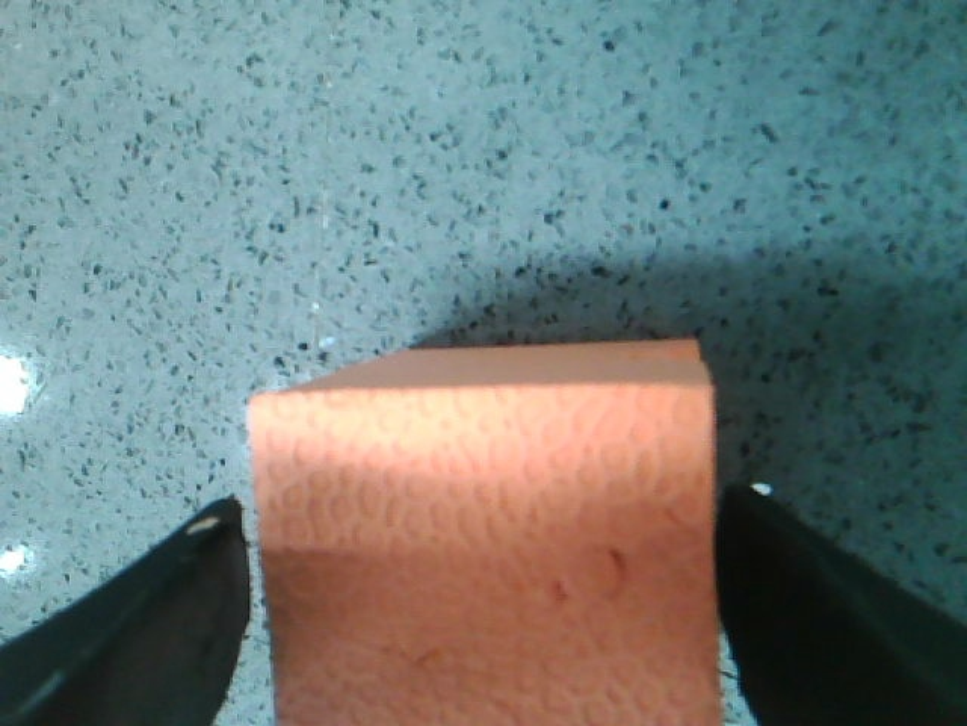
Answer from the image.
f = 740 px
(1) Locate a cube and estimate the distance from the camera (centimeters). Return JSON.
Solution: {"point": [485, 528], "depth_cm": 9.0}
